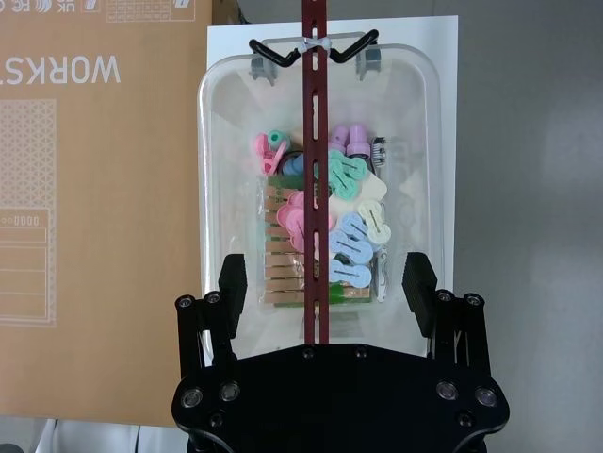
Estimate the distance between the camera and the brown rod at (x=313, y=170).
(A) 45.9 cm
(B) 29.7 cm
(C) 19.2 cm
B
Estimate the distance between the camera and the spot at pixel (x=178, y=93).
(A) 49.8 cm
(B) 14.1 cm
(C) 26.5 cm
A
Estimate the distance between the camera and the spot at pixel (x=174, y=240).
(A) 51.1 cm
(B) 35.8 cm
A
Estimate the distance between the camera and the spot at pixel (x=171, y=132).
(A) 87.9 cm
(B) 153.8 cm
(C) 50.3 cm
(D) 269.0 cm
C
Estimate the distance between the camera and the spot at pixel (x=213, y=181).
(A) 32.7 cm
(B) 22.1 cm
A
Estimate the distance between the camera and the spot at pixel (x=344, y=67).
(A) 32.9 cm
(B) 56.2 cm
A
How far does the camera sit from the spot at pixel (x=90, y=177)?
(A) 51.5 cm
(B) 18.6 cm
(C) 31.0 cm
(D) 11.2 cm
A
